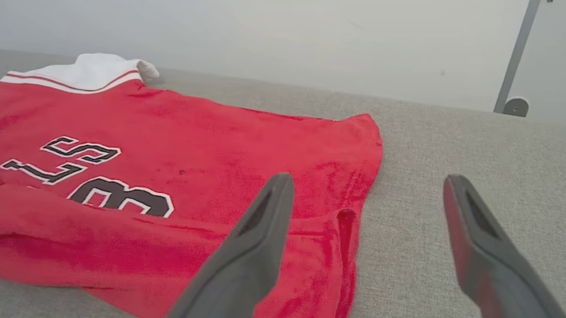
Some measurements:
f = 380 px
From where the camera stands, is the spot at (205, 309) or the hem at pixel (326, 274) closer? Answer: The spot at (205, 309)
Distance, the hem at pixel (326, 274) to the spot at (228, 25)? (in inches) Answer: 19.9 in
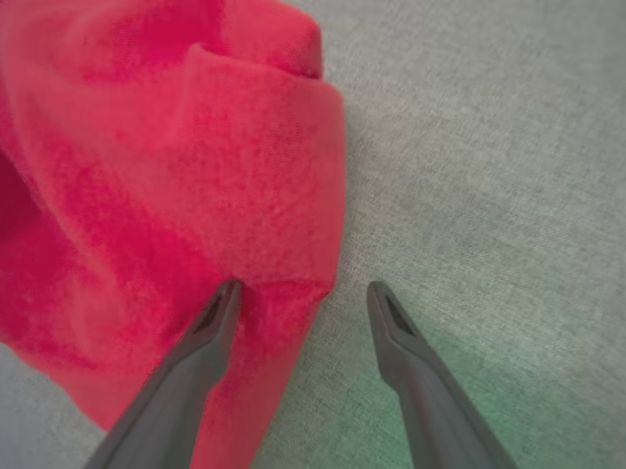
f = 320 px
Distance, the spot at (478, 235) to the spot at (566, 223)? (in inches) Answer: 1.2 in
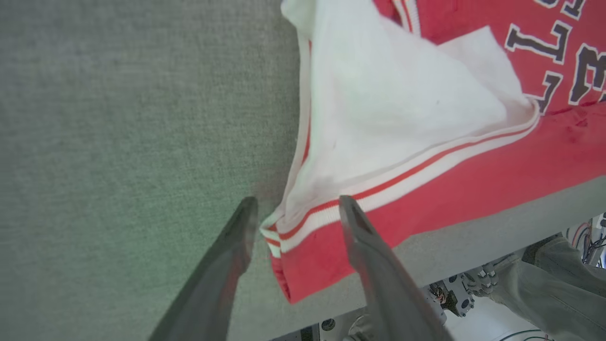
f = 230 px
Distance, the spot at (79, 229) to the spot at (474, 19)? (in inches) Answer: 8.4 in
